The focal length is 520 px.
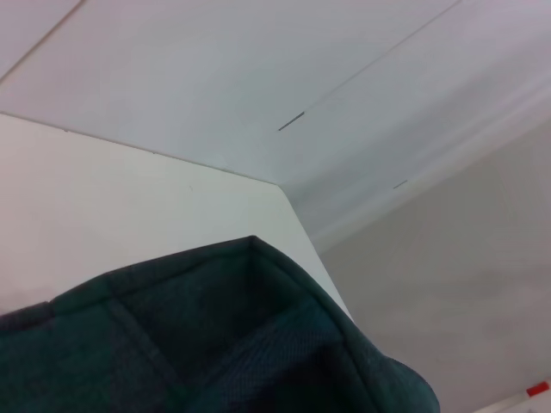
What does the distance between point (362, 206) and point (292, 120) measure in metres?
0.73

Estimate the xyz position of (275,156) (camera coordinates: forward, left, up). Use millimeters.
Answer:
(790, -9, 80)

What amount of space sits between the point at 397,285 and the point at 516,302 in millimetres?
329

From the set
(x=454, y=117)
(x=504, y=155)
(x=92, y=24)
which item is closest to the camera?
(x=92, y=24)

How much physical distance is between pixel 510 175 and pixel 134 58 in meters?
1.28

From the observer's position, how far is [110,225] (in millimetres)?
479

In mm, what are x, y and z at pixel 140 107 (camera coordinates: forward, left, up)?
(509, 125, 99)

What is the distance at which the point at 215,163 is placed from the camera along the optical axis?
2.362 feet

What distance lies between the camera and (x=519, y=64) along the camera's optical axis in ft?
2.87

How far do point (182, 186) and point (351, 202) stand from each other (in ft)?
2.41

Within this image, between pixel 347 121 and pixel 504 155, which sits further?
pixel 504 155

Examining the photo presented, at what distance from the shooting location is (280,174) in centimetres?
87.6

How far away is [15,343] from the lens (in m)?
0.28

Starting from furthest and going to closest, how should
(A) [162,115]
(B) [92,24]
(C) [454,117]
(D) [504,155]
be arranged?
(D) [504,155] → (C) [454,117] → (A) [162,115] → (B) [92,24]

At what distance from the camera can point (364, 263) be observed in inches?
63.48

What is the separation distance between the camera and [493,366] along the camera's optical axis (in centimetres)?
154.0

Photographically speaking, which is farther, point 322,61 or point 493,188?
point 493,188

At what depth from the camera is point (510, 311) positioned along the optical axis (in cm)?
150.8

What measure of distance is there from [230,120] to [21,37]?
28.0cm

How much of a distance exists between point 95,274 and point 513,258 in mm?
1344

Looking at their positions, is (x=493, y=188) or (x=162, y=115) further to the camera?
(x=493, y=188)

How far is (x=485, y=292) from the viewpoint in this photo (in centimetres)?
152.0

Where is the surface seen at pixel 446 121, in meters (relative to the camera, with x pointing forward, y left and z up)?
(1.005, -0.336, 0.167)
